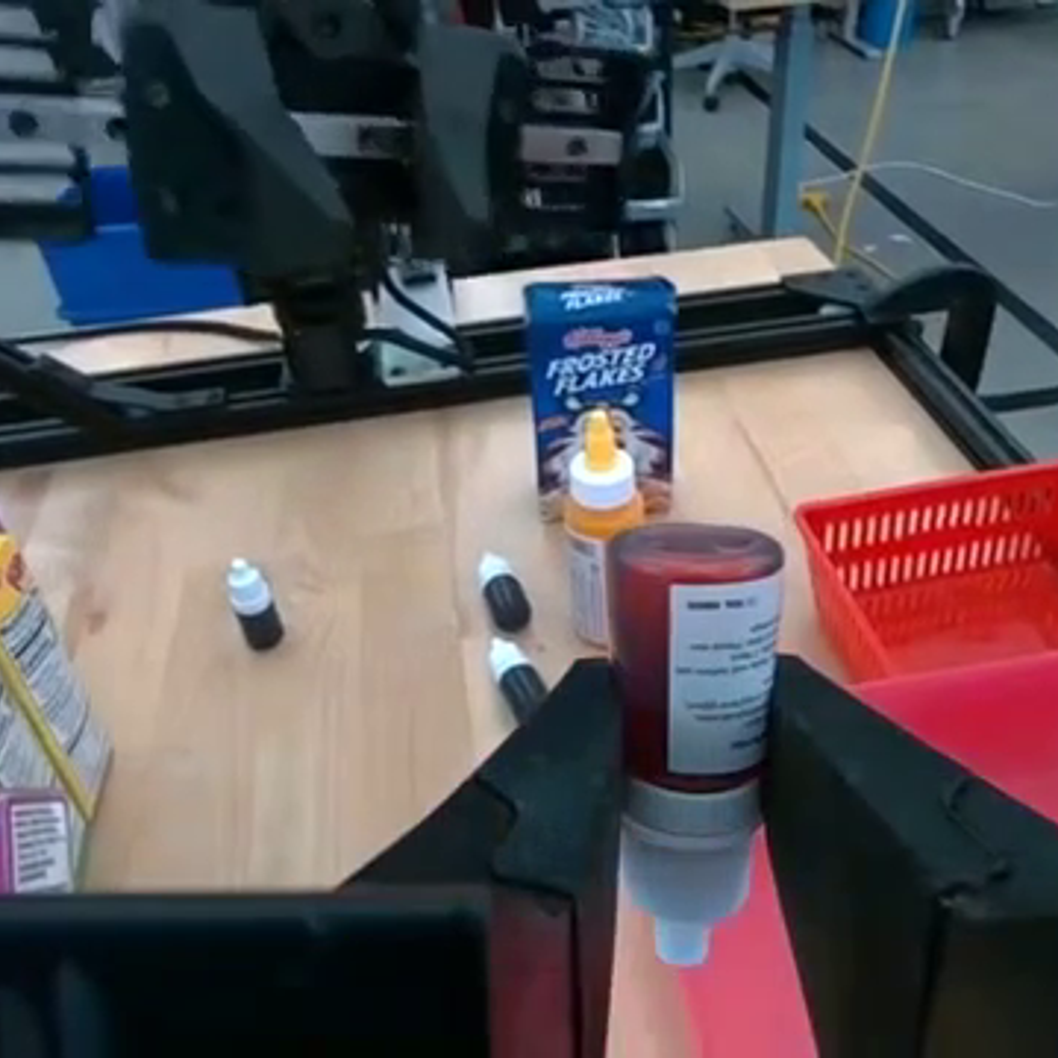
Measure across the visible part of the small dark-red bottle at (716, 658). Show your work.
Real size ≈ 1.6 cm
Endpoints: (612, 658), (774, 658)
Apparent size = 774 - 612 = 162 px
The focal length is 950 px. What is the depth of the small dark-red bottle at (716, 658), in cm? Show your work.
Depth = focal length · real size / apparent size = 950 · 1.6 / 162 = 9.4 cm
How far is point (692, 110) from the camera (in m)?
3.619
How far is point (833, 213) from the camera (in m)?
2.927
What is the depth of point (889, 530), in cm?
44.4
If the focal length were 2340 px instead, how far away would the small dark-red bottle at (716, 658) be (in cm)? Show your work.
Depth = focal length · real size / apparent size = 2340 · 1.6 / 162 = 23.1 cm
